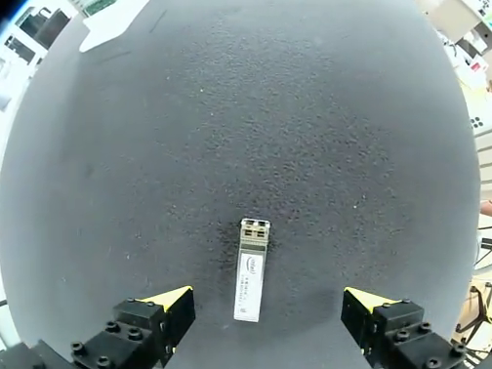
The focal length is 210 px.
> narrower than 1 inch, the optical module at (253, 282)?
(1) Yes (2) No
1
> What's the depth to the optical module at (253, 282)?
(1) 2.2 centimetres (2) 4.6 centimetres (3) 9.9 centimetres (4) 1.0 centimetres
3
